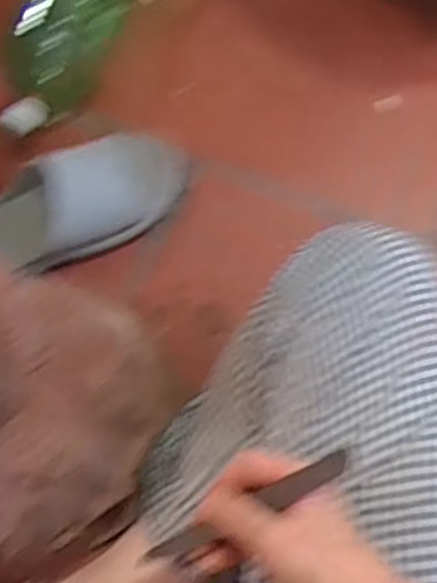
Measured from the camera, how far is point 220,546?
1.498 ft

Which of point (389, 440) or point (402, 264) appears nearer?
point (389, 440)

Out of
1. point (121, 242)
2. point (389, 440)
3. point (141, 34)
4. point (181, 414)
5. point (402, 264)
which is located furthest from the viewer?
point (141, 34)

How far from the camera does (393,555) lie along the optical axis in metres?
0.443

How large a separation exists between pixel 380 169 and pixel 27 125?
1.220 feet

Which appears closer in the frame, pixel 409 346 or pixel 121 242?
pixel 409 346

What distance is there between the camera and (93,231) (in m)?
0.693

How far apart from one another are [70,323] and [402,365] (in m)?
0.243

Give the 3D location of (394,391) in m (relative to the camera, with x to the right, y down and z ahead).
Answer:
(0.120, 0.068, 0.476)

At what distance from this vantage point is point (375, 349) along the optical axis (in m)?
0.490

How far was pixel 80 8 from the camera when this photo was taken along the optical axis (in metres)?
0.763

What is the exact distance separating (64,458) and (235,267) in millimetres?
278

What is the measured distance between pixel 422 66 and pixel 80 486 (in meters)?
0.544

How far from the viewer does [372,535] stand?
1.475 feet

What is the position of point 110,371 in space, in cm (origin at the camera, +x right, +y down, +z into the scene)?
(-8.2, 6.1, 54.8)

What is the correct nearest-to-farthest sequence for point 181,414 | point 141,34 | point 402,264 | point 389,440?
1. point 389,440
2. point 402,264
3. point 181,414
4. point 141,34

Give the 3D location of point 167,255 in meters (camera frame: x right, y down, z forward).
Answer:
(-0.052, -0.037, 0.726)

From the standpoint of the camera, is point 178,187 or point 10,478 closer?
point 10,478

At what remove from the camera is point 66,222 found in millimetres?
675

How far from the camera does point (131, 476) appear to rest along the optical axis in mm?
555

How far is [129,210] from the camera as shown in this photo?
70.9cm

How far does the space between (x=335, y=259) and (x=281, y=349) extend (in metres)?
0.082

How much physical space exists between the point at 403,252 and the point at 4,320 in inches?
11.44
